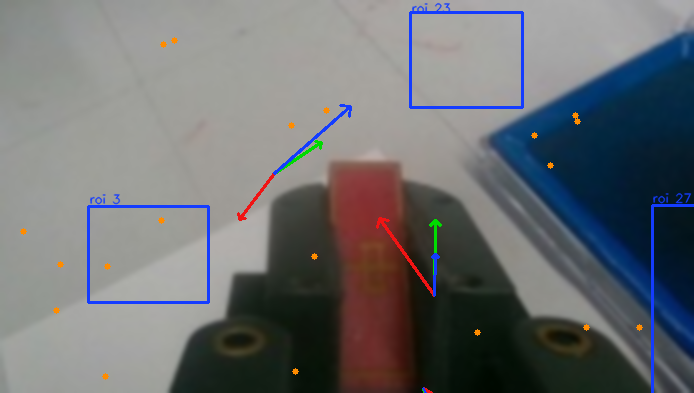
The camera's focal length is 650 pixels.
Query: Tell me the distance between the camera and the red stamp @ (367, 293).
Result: The depth is 9.0 centimetres.
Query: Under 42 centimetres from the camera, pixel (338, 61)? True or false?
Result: true
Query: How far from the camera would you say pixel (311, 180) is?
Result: It's roughly 23.4 centimetres from the lens.
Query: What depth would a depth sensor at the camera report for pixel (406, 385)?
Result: Pixel (406, 385) sits about 8.5 centimetres away.
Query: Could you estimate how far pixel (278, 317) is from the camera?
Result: Somewhere near 7.6 centimetres.
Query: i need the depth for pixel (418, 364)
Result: Somewhere near 8.4 centimetres.
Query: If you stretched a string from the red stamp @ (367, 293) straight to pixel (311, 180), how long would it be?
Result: Best guess: 14.5 centimetres.
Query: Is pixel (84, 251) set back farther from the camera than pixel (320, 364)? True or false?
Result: true
